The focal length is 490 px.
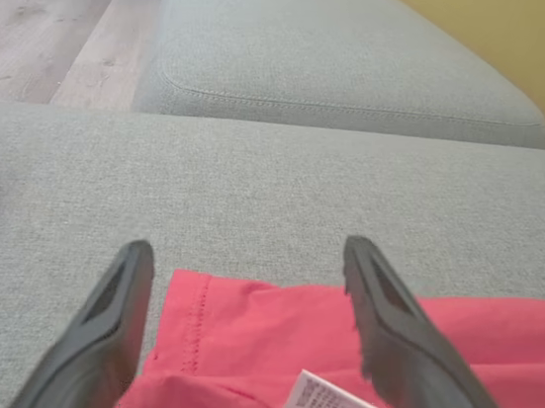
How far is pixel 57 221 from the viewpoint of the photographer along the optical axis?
10.29 inches

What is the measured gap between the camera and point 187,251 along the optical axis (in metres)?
0.256

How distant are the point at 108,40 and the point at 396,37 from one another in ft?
3.938

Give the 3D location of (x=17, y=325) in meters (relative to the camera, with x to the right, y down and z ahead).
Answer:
(-0.111, 0.053, 0.202)

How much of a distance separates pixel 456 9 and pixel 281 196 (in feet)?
2.870

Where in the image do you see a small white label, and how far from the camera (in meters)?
[325, 399], 0.157 meters

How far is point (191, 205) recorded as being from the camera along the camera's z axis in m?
0.291

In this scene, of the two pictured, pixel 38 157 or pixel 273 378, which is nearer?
pixel 273 378

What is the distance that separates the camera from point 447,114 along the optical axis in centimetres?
62.1

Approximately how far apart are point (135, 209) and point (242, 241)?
67 mm

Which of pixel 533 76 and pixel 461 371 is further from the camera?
pixel 533 76

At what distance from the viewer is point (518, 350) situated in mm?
205

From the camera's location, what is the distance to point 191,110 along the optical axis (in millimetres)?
562

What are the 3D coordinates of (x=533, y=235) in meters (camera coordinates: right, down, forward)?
(0.167, 0.020, 0.316)

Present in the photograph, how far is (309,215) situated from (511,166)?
0.707ft

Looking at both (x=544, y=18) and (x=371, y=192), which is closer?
(x=371, y=192)

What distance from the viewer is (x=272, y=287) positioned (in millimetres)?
220

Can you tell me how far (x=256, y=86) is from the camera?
22.81 inches
